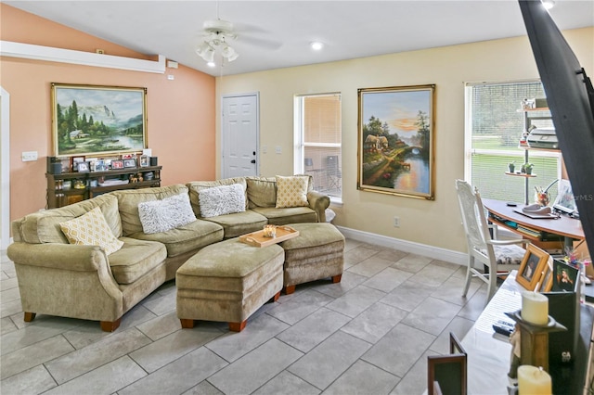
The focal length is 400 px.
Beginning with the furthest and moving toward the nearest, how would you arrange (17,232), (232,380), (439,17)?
(439,17) → (17,232) → (232,380)

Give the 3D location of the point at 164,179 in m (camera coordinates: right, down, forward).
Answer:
(-2.18, -0.30, 6.68)

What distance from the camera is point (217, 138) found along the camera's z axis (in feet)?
24.1

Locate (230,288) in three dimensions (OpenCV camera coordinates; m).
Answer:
(-0.50, 0.68, 3.02)

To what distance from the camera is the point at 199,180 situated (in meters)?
7.23

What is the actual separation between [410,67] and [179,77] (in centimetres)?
382

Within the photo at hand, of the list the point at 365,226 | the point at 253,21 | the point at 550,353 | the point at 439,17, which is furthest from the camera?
the point at 365,226

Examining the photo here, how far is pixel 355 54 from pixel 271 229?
2684 millimetres

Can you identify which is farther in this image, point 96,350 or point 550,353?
point 96,350

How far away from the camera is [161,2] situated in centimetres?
434

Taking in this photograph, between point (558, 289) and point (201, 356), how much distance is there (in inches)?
85.1

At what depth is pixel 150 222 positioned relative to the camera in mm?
4012

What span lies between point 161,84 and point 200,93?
29.0 inches

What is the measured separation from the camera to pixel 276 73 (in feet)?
20.5

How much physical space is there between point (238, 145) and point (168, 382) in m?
4.96

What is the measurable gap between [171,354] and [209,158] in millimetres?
4945

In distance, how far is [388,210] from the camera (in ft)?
17.2

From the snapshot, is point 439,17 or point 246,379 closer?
point 246,379

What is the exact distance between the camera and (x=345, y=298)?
3697mm

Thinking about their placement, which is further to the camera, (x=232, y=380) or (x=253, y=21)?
(x=253, y=21)

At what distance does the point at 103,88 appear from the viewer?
580 cm

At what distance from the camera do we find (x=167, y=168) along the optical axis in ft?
22.0

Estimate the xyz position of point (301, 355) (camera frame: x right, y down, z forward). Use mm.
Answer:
(28, 1077, 2752)
